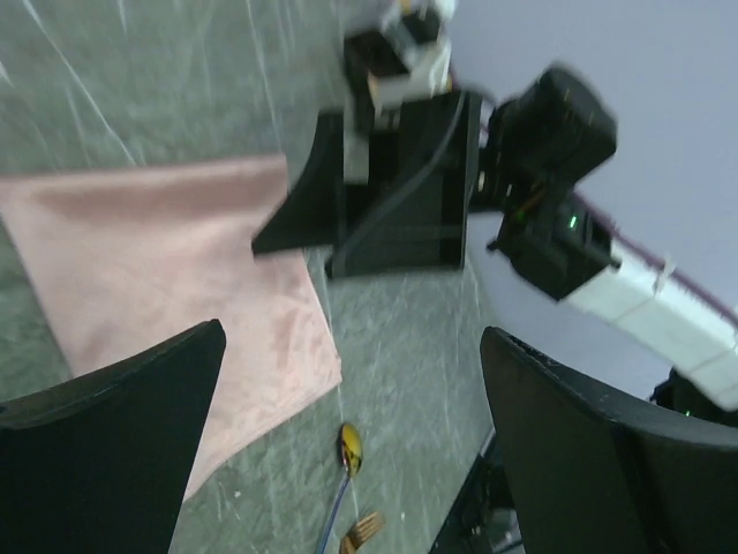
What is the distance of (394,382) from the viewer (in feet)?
1.88

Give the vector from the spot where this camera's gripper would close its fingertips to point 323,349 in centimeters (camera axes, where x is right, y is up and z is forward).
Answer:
(-4.1, -5.6, 33.0)

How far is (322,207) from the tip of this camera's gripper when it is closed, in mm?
200

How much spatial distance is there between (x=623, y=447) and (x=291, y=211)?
28.0 centimetres

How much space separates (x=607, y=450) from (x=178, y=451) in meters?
0.10

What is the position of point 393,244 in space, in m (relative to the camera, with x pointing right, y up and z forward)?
(0.015, 0.020, 0.255)

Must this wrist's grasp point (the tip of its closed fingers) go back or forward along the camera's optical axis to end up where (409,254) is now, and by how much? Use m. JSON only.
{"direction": "forward", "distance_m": 0.109}

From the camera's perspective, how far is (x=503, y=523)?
69.3 cm

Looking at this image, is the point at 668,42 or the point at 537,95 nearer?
the point at 537,95

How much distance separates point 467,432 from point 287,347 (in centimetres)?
38.3

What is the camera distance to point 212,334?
140mm

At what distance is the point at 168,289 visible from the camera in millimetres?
363

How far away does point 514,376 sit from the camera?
0.11 metres

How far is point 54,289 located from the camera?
30.0cm

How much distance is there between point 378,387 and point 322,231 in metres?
0.27

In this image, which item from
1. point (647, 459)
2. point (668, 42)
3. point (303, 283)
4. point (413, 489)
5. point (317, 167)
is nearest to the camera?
point (647, 459)

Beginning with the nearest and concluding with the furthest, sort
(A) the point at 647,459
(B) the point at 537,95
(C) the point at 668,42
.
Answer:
(A) the point at 647,459, (B) the point at 537,95, (C) the point at 668,42

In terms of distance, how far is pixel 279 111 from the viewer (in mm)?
499

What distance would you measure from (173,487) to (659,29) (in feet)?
2.53

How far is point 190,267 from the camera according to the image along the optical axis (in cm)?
38.1

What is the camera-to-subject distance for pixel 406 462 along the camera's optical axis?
0.56 m

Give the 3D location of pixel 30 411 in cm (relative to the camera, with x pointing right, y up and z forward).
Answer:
(-5.6, -2.2, 7.5)

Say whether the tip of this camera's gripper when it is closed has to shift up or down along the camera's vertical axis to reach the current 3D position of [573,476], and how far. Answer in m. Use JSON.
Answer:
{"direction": "down", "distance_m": 0.018}

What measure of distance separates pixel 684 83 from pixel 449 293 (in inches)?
17.22

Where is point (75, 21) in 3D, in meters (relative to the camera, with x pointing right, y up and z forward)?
(-0.224, 0.198, 0.342)

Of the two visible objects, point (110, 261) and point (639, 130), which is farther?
point (639, 130)

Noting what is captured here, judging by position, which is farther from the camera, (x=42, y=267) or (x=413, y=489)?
(x=413, y=489)
